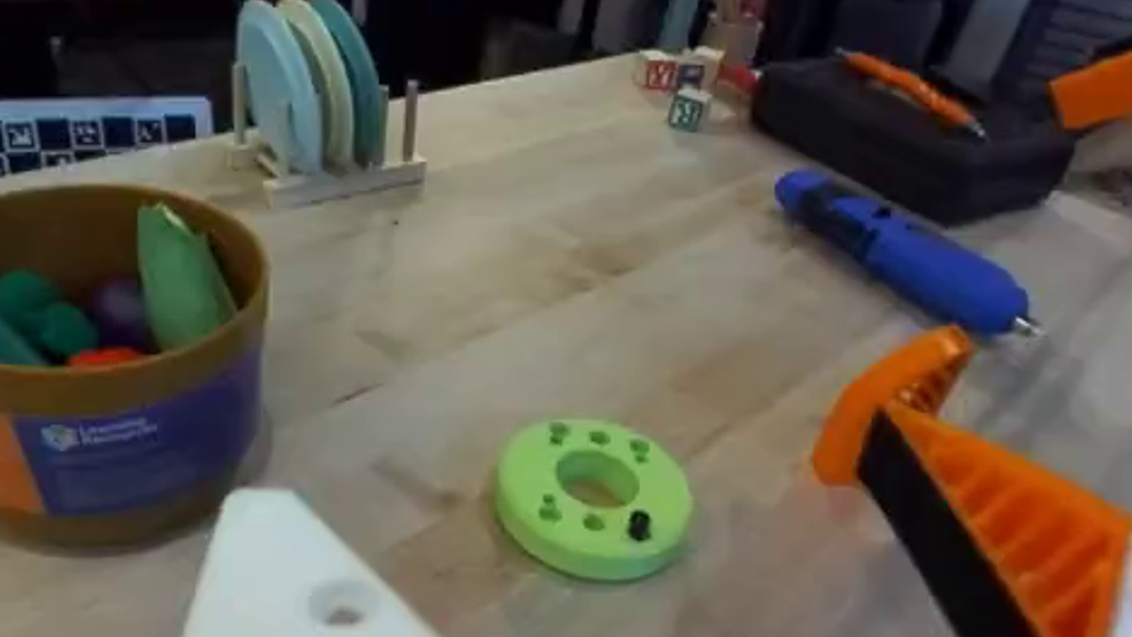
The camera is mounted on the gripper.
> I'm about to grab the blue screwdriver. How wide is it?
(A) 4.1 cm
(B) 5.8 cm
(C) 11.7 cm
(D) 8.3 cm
(A) 4.1 cm
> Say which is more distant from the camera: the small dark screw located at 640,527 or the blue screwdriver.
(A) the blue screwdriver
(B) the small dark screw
(A) the blue screwdriver
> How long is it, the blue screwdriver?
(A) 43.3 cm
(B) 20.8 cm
(B) 20.8 cm
